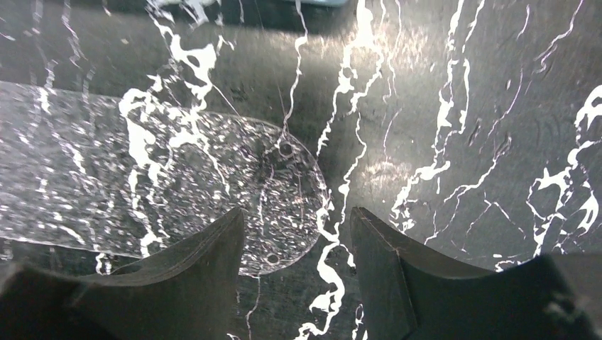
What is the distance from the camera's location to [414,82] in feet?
0.615

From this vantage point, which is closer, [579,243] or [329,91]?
[329,91]

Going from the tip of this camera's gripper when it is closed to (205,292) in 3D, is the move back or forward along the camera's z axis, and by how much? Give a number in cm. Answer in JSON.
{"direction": "back", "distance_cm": 6.1}

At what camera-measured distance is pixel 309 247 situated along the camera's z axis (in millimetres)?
227

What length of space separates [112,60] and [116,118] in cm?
3.6

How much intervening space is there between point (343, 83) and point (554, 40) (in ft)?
0.406

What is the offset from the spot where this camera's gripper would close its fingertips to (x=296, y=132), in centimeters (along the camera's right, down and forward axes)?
(0.4, -4.4, 5.1)

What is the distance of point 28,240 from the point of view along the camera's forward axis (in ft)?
0.770

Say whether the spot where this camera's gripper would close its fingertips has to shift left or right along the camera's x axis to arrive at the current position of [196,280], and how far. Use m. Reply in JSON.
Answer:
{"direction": "left", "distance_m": 0.020}

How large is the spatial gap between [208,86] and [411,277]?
16.8cm

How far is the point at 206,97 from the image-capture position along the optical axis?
19.5cm

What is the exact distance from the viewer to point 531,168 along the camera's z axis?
0.662ft

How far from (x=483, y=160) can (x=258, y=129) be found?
149mm

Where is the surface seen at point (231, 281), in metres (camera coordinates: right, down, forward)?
(-0.027, 0.043, 0.121)

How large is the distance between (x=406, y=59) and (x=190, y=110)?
0.452ft

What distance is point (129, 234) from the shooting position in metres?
0.230

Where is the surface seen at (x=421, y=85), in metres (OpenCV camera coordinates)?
(0.073, -0.054, 0.188)

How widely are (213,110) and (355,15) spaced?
0.340ft

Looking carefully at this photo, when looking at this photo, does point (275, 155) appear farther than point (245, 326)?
No

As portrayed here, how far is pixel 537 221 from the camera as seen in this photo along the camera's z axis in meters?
0.214

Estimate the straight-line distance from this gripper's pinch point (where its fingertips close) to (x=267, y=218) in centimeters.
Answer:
7.5

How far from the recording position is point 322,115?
19.6cm

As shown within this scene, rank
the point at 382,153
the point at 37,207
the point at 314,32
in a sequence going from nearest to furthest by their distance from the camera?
1. the point at 314,32
2. the point at 382,153
3. the point at 37,207

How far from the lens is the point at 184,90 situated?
194 mm

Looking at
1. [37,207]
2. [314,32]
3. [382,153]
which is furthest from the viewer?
[37,207]

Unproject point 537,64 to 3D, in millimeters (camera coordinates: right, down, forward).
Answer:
(141, -65, 181)

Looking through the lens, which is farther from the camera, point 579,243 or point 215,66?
point 579,243
